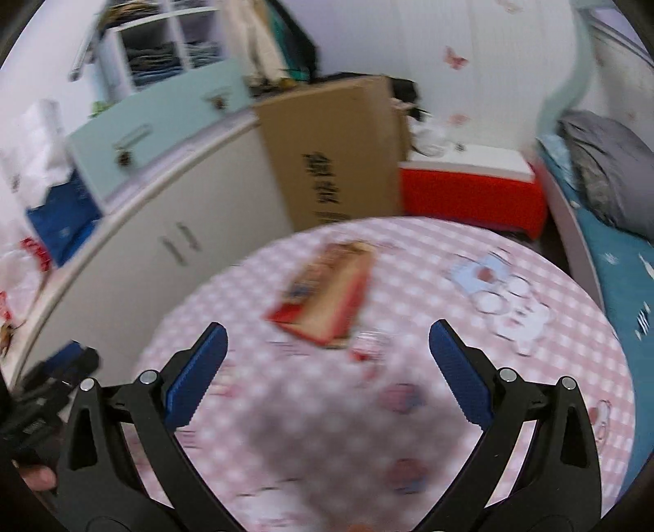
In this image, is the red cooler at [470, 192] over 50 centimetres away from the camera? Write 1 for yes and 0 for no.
1
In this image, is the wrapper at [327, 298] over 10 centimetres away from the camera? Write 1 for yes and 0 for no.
1
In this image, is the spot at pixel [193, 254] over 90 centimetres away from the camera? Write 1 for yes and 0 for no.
0
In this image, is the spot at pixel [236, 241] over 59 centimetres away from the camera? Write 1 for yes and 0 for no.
1
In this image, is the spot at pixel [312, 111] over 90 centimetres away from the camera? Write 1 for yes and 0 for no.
0
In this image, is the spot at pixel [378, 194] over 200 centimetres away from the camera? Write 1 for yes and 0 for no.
0
